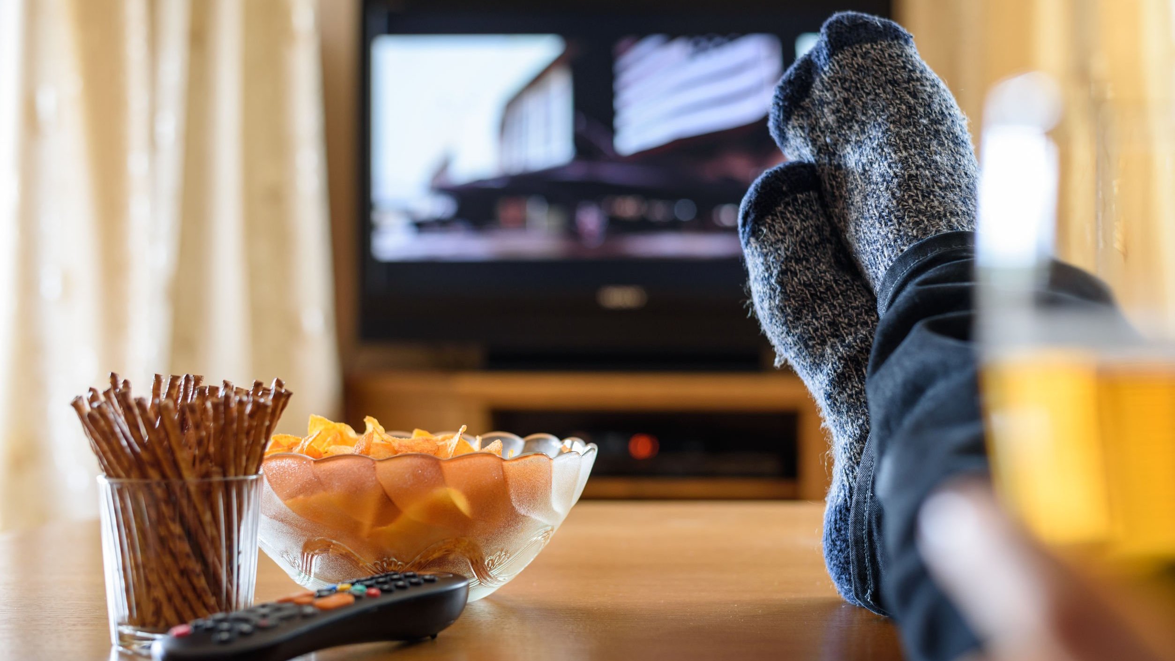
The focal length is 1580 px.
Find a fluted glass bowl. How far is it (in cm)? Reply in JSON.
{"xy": [421, 509], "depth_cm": 87.0}
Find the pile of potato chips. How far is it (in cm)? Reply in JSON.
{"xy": [374, 441], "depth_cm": 91.5}
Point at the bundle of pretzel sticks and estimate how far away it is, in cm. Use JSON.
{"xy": [180, 489], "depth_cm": 78.4}
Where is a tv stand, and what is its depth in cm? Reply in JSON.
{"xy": [610, 399], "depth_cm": 263.8}
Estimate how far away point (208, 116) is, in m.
2.68
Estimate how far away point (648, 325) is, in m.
2.81
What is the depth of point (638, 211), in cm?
284.6
